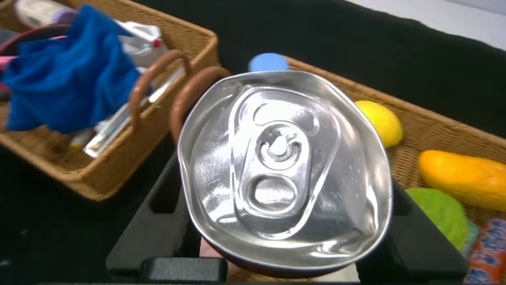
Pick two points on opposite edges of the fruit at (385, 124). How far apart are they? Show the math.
Physical size ≈ 6.4 cm
Edge pixels: (370, 101), (397, 142)
Size in the image = √((397 - 370)² + (142 - 101)²) = 49 px
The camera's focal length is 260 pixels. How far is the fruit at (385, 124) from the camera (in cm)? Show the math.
Distance from the camera = focal length × physical size / size in the image = 260 × 6.4 / 49 = 34.0 cm
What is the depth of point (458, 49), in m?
0.50
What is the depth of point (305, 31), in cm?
52.7
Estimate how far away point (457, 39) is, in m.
0.52
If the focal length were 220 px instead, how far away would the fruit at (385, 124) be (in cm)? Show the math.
Distance from the camera = focal length × physical size / size in the image = 220 × 6.4 / 49 = 28.7 cm
